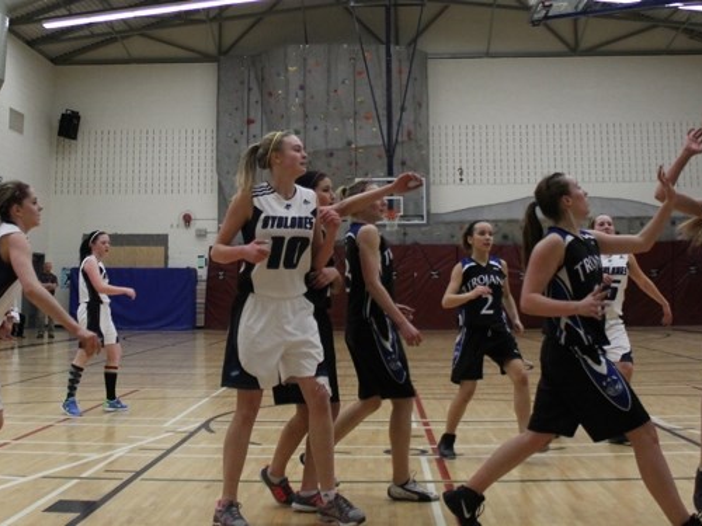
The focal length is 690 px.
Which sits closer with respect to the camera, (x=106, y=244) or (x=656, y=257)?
(x=106, y=244)

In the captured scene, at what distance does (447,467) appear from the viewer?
4.27m

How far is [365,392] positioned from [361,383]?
0.05 m

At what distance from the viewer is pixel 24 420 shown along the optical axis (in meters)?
6.08

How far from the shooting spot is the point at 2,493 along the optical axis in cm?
375

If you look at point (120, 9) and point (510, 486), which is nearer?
point (510, 486)

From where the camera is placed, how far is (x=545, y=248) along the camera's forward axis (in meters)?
2.75

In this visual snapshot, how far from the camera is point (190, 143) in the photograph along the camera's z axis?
21032mm

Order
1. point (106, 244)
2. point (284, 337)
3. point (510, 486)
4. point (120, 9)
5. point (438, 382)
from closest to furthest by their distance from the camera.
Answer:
point (284, 337) → point (510, 486) → point (106, 244) → point (438, 382) → point (120, 9)

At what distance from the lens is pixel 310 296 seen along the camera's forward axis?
3.33 meters

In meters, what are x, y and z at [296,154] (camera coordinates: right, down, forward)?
(-0.25, -0.49, 3.15)

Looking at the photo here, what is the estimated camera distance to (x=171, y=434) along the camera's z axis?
17.7ft

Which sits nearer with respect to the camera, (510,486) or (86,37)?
(510,486)

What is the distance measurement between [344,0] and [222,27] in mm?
3840

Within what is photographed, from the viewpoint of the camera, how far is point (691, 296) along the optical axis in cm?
1989

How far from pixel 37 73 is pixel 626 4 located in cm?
1631

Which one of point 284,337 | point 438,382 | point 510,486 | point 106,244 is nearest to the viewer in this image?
point 284,337

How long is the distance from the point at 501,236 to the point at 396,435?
16.8 metres

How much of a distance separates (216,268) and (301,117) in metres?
5.15

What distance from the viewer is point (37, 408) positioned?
6.70 m

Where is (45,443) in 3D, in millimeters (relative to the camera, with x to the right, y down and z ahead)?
(-2217, 1317, 5057)

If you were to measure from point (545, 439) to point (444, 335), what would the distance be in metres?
15.4

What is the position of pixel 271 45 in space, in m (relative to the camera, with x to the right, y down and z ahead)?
(-2.45, -6.76, 21.38)
